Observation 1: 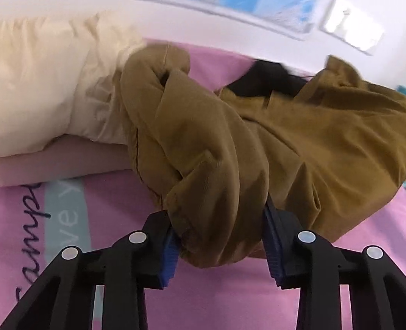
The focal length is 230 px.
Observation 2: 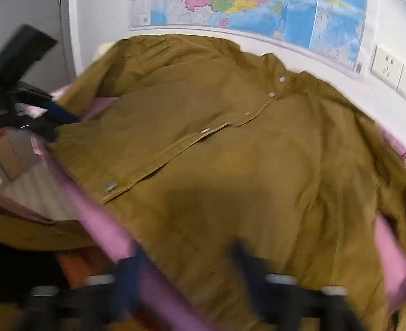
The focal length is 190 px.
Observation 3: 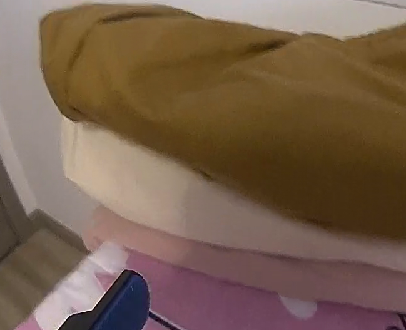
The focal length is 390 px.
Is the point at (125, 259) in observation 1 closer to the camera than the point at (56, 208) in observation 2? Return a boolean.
True

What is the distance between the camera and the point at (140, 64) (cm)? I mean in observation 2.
38.2 cm.

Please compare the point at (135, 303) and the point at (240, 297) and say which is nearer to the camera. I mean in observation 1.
The point at (135, 303).

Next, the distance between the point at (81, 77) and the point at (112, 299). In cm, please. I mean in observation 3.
16.8 cm.

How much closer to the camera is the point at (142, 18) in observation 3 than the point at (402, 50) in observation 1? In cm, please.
26.3 cm.

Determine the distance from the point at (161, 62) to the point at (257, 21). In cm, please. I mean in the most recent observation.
28.3 cm.

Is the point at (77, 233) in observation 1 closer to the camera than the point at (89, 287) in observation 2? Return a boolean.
False

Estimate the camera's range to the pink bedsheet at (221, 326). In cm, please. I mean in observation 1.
17.5 cm.

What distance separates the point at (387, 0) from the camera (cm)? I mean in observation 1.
35.3 cm.

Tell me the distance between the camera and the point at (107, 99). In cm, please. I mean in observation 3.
22.0 cm.

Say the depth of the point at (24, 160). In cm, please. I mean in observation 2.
94.6 cm.

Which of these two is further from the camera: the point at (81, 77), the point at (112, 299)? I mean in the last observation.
The point at (81, 77).

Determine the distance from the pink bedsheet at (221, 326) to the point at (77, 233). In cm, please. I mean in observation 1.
15.9 cm.

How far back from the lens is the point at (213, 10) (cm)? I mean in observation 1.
34.8 cm.

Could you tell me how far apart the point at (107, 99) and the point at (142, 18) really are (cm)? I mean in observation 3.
5.7 cm.

